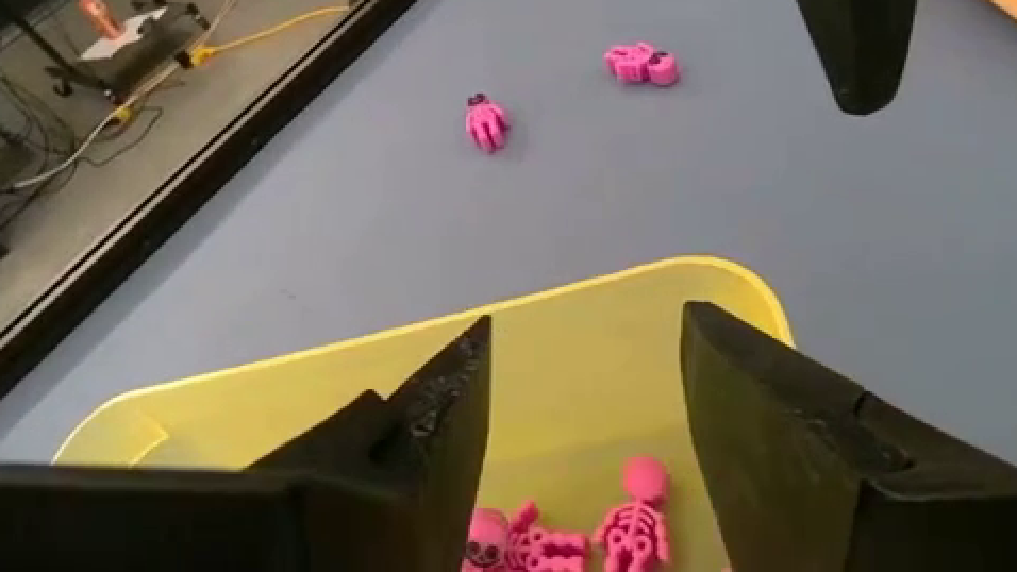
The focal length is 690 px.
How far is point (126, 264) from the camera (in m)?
0.350
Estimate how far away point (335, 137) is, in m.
0.368
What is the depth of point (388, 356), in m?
0.170
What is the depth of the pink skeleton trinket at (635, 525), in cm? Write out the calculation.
True span: about 1.6 cm
Edges: (601, 525), (664, 525)
Apparent span = 664 - 601 = 63 px
Depth = focal length * true span / apparent span = 690 * 1.6 / 63 = 17.5 cm
